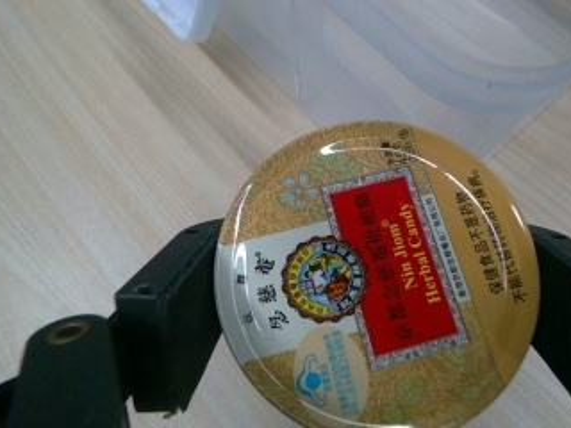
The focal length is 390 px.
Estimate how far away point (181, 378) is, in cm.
6.7
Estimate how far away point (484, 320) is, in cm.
7.0
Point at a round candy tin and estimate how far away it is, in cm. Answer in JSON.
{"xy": [379, 293], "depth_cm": 7.1}
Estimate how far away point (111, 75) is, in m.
0.226
